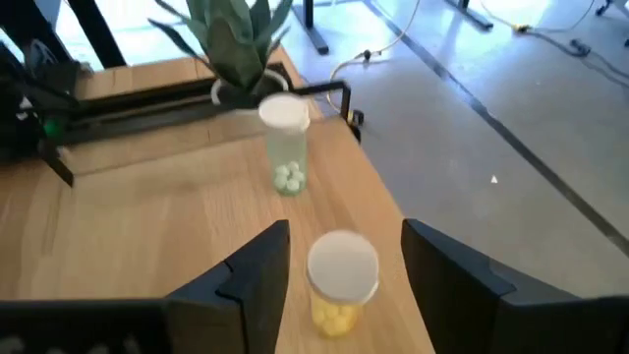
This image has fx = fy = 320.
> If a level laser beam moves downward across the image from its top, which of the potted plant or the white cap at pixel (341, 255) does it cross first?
the potted plant
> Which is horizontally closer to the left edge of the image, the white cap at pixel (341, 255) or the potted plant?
the potted plant
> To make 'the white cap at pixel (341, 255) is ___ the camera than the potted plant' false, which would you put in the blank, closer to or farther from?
farther from
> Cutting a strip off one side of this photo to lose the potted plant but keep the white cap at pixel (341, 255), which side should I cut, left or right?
left
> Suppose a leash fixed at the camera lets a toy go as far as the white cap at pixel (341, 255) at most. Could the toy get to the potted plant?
no
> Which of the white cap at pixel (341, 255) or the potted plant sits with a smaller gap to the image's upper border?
the potted plant
